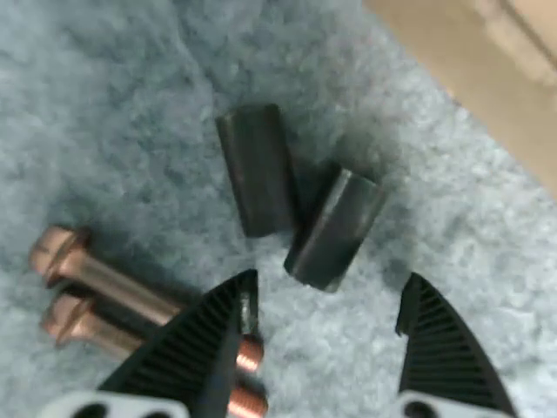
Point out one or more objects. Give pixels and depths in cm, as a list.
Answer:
- bolts (97, 274): 11.4 cm

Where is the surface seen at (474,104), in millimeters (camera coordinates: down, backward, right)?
(-29, -111, 52)

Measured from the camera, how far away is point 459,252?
0.394ft

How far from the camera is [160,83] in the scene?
112 mm

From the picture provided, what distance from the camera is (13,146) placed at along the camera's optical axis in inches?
4.55

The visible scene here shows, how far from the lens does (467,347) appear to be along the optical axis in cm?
9.2

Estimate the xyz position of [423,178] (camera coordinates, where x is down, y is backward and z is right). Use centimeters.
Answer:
(-0.9, -11.6, 4.0)

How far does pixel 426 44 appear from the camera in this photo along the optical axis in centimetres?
10.9

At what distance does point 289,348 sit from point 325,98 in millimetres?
78

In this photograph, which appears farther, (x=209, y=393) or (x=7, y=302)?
(x=7, y=302)

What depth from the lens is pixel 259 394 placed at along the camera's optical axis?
129 mm

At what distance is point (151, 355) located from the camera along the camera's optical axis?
82 millimetres

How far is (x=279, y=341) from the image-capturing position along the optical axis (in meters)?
0.126

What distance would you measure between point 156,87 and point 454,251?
101 mm

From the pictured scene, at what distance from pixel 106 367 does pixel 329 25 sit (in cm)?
12.6

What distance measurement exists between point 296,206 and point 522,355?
0.291 feet

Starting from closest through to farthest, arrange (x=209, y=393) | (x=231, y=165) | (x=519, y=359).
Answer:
(x=209, y=393), (x=231, y=165), (x=519, y=359)

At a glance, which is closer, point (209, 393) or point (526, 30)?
point (209, 393)
